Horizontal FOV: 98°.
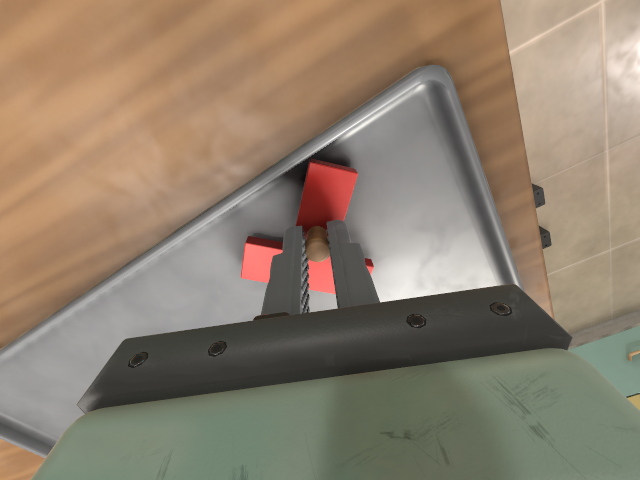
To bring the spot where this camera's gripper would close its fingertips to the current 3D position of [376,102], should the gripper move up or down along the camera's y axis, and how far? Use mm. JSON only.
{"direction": "up", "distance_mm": 65}

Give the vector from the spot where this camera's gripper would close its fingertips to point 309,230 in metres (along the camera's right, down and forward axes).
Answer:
(-0.004, -0.005, 0.001)

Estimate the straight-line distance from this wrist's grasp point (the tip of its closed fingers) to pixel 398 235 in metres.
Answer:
0.057

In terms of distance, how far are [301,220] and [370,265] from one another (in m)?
0.055

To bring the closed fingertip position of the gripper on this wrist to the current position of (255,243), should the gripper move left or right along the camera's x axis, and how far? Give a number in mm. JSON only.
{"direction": "left", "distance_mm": 38}

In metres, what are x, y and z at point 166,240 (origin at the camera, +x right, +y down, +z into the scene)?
(-0.091, 0.000, 0.165)

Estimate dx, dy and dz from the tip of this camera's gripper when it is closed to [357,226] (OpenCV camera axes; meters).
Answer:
(0.026, -0.008, 0.015)

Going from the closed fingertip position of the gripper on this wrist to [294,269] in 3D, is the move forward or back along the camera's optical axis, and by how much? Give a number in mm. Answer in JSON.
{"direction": "back", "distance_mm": 43}

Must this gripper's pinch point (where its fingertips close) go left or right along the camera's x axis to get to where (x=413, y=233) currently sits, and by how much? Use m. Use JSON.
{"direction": "right", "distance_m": 0.063}

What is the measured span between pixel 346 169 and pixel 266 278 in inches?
3.38

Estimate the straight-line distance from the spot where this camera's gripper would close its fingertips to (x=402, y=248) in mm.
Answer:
63

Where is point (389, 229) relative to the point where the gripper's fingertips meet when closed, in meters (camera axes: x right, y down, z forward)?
(0.047, -0.006, 0.017)

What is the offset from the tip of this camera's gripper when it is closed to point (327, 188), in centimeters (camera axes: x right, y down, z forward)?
(0.6, -2.8, -0.9)

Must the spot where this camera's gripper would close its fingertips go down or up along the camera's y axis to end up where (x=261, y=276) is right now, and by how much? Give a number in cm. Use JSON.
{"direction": "down", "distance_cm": 2.5}

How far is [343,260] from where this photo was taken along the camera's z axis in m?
0.120

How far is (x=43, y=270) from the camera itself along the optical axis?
19.1cm

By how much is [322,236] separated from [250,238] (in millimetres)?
51

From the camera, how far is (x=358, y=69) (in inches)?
5.61

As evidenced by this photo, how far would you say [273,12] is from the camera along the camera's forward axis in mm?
130

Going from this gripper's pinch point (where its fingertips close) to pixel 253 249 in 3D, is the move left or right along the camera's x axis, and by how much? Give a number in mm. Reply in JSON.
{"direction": "left", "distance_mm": 39}
